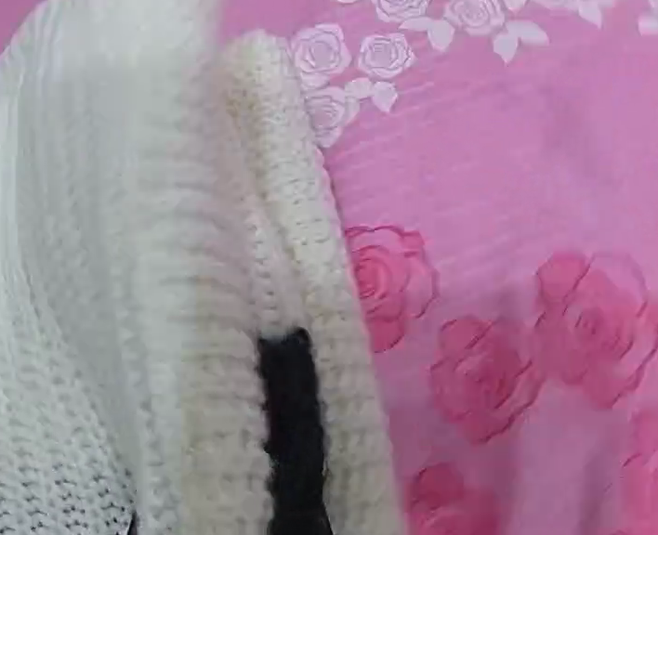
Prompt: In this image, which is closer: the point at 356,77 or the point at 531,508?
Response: The point at 531,508

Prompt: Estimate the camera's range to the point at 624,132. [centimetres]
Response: 17.6 cm

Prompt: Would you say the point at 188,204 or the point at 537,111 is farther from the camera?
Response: The point at 537,111

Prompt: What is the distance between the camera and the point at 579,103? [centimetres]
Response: 18.3 cm

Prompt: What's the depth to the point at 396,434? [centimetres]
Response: 15.6 cm

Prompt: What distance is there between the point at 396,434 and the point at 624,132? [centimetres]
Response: 12.7 cm

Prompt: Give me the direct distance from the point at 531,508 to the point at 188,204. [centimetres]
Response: 11.5 cm

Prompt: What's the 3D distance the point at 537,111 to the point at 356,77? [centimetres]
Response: 6.7 cm

